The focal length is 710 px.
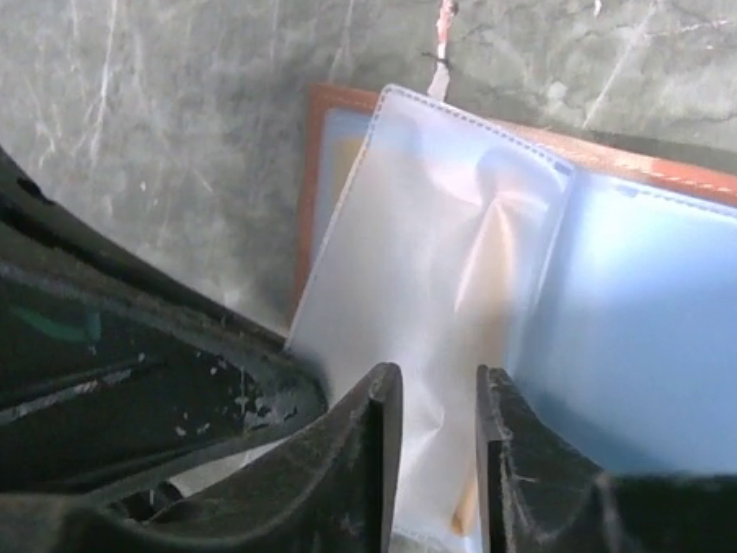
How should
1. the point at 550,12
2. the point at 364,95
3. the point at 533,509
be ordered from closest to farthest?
1. the point at 533,509
2. the point at 550,12
3. the point at 364,95

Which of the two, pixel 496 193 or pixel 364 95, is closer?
pixel 496 193

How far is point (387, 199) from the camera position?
0.16 meters

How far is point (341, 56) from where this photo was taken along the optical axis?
18.8 cm

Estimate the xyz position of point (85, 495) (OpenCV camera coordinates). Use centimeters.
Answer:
(-5.8, 4.6, 15.4)

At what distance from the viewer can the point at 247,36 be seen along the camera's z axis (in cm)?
21.9

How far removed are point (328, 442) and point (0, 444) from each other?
0.09m

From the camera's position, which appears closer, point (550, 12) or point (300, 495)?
point (300, 495)

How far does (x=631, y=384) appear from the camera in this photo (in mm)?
124

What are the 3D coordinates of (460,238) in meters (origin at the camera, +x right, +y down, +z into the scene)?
(0.020, -0.008, 0.153)

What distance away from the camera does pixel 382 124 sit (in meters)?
0.17

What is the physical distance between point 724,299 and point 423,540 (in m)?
0.10

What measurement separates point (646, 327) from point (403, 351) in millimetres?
59

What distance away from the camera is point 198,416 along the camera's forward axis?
0.517 feet

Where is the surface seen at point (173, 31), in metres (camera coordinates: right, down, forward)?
(-0.065, -0.083, 0.254)

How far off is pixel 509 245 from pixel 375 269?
34 mm

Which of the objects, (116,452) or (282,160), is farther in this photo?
(282,160)

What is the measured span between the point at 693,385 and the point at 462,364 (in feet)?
0.17

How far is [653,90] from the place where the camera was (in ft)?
0.40

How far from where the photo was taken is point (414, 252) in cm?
16.0

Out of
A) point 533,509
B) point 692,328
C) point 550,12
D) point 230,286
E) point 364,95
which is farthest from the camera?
point 230,286

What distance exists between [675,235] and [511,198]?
38mm

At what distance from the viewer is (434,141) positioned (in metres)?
0.16
